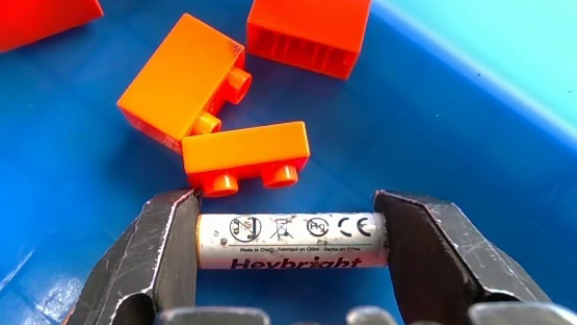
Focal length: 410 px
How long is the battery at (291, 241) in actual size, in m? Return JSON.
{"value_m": 0.047}
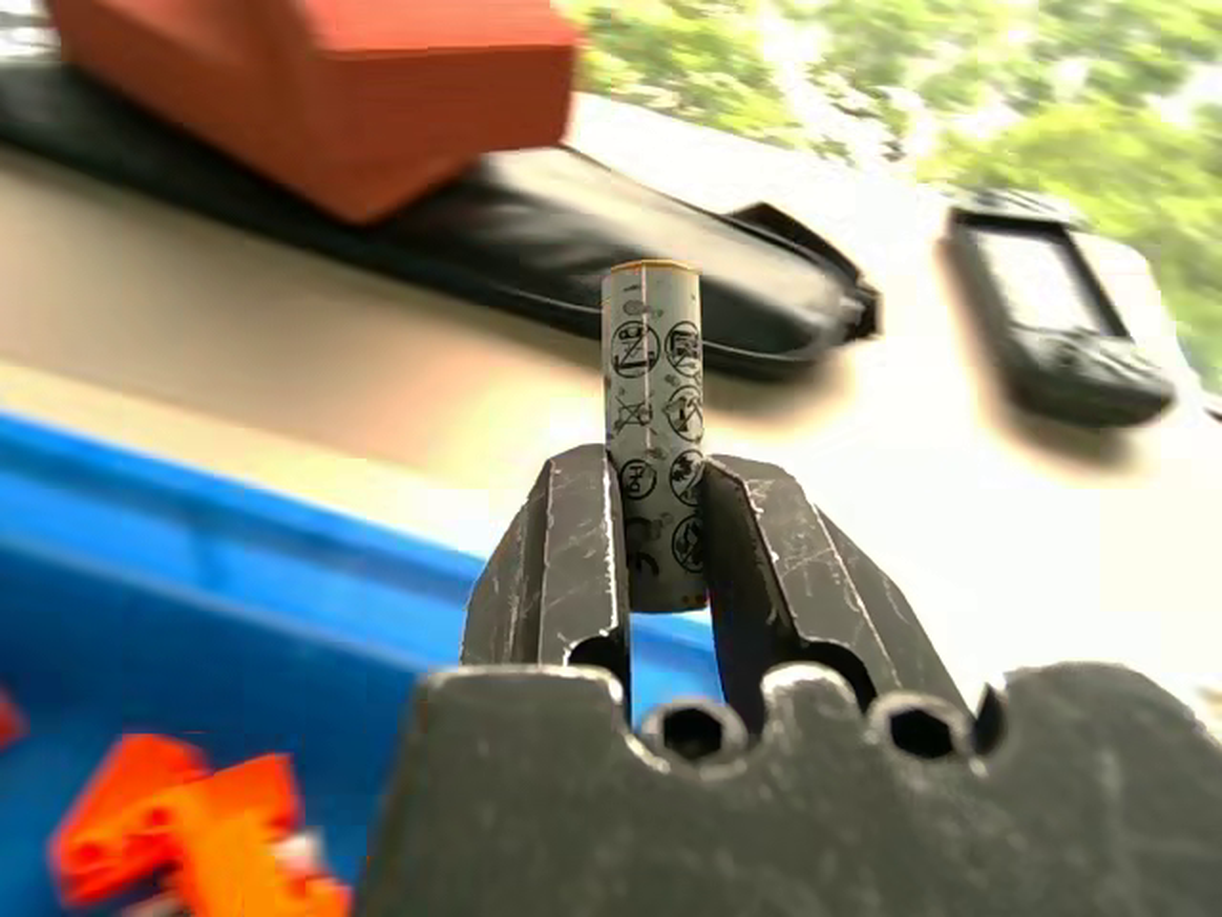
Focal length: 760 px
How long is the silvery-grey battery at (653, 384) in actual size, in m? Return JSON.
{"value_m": 0.047}
